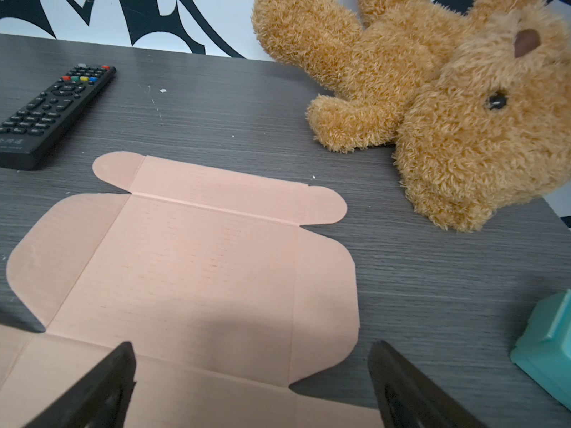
Q1. how far till the fingertips are even with the paper box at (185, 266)
Roughly is fine. Use a full sentence.
A1. The approach depth from the fingertips to the paper box is about 3 inches.

Q2. Say whether the paper box is left of the gripper.
A2. yes

